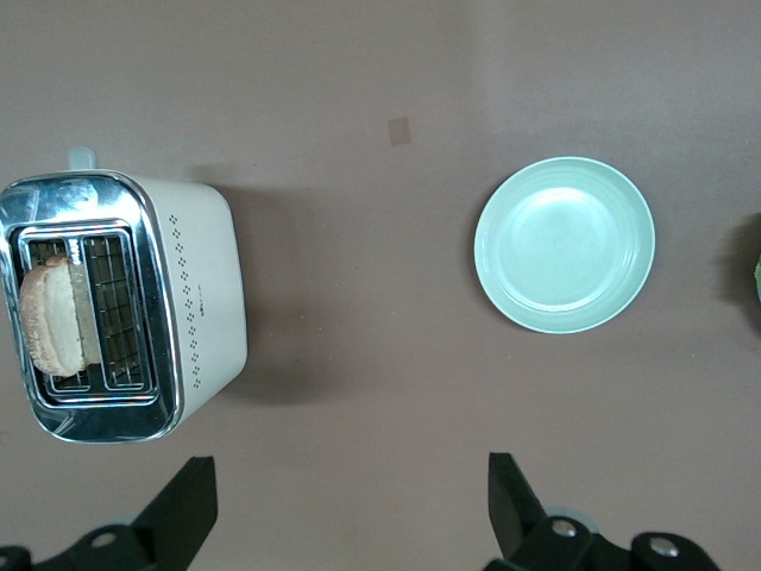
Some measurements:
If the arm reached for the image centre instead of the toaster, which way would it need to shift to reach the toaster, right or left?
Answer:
Left
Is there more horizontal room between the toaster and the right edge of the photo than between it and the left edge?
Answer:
Yes
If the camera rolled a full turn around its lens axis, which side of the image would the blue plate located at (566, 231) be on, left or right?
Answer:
Right
